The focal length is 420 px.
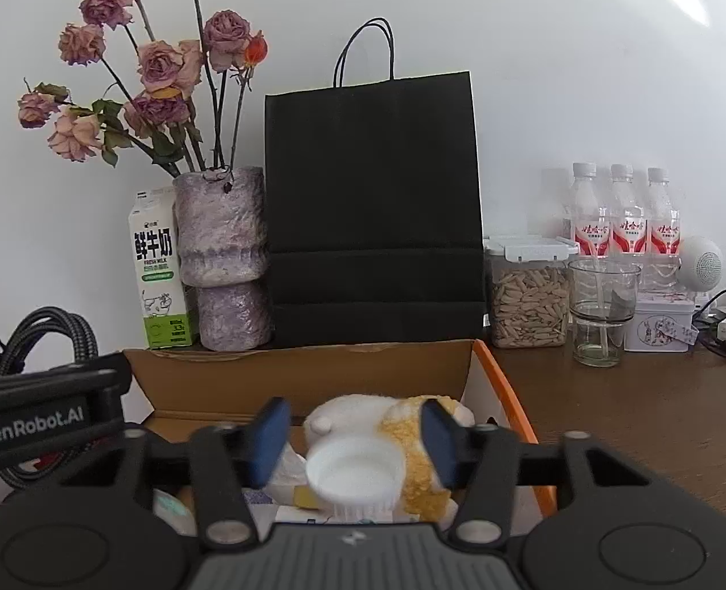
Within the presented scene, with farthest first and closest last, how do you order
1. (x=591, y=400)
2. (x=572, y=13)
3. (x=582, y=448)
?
(x=572, y=13) > (x=591, y=400) > (x=582, y=448)

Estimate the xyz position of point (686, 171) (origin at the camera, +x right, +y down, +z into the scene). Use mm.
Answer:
(486, -188, 483)

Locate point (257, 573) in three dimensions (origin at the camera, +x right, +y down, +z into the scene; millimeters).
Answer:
(-13, 36, 45)

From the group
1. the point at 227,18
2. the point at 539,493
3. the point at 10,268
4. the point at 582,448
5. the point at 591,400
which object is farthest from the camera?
the point at 10,268

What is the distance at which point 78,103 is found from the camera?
609 mm

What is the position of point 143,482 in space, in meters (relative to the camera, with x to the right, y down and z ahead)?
(-0.042, 0.036, 0.068)

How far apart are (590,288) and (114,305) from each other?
29.98 inches

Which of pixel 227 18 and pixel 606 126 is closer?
pixel 227 18

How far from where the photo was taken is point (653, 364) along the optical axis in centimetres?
39.7

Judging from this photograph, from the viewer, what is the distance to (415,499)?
19.3 centimetres

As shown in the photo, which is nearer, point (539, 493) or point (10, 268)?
point (539, 493)

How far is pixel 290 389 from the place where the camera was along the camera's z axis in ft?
1.145

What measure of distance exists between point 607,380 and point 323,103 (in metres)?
0.441

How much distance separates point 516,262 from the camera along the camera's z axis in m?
0.460

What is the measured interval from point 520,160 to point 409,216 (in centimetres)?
20.1

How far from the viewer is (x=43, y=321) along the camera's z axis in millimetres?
164

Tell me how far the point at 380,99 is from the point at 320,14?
0.212 m

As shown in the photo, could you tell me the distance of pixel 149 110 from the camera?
393mm

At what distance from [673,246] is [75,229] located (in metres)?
0.998

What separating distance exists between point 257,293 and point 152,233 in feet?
0.582

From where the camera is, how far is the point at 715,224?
0.489m

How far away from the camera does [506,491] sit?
0.066 m

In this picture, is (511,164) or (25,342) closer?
(25,342)
